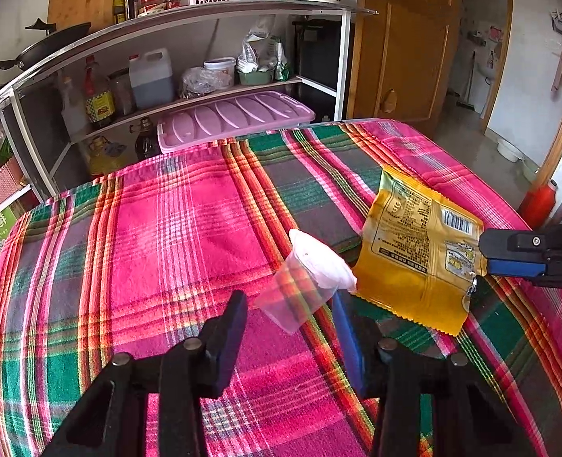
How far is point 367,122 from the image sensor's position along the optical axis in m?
0.30

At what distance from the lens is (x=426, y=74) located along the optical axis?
36.39 inches

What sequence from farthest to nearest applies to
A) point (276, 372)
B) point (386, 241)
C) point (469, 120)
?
point (469, 120)
point (386, 241)
point (276, 372)

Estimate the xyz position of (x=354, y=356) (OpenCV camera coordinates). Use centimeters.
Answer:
(2.5, 4.3, 7.4)

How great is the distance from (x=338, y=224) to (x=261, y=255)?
6.1 cm

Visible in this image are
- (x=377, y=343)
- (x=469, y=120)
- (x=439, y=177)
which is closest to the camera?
(x=377, y=343)

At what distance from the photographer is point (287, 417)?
9.3 centimetres

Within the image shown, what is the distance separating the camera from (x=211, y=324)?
9.0 centimetres

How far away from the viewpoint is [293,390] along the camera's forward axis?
10.2 cm

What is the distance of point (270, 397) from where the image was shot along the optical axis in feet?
0.33

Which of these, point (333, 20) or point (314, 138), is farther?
point (333, 20)

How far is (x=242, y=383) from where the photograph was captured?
0.10 meters

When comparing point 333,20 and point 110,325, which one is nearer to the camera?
point 110,325

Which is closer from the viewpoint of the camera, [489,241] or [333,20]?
[489,241]

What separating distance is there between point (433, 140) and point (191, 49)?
1.59 m

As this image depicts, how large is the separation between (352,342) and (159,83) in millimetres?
960

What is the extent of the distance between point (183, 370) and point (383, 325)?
0.11 meters

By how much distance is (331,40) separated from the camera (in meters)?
0.77

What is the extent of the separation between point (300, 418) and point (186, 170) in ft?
0.73

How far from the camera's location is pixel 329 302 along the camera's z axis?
13.5 centimetres

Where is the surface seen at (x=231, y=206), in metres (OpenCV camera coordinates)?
(-0.039, -0.017, 0.192)

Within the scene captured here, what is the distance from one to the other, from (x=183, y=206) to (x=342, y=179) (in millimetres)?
138

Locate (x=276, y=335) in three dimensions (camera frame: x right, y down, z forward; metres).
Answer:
(-0.003, 0.056, 0.123)
